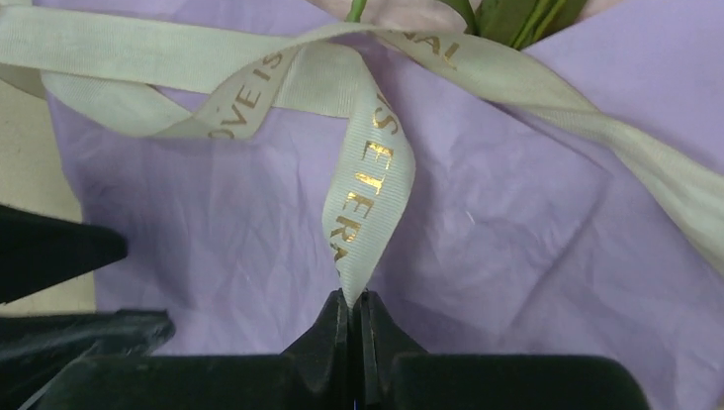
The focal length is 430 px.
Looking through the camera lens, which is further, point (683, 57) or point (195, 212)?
point (195, 212)

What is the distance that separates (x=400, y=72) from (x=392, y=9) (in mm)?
32

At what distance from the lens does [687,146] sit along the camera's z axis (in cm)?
11.3

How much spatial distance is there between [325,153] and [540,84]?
7.4 cm

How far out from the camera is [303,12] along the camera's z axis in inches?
6.01

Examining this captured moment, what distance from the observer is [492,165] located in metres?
0.13

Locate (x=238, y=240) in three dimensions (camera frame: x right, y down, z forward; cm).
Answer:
(-5.0, 1.4, 17.6)

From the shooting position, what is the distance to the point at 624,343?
13.0 cm

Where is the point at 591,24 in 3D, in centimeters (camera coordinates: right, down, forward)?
(6.3, -5.0, 11.8)

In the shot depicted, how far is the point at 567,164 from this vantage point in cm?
12.4

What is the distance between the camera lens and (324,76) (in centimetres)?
14.9

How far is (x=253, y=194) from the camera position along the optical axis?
0.17m

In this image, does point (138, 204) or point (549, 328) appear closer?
point (549, 328)

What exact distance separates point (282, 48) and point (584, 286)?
12.4cm

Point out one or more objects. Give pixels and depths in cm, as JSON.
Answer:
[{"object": "lilac paper", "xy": [509, 257], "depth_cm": 13.6}, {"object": "ribbon", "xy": [371, 176], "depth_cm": 13.3}]

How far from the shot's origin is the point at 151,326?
0.573 feet

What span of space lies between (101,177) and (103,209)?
0.053 ft

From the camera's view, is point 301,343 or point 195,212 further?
point 195,212
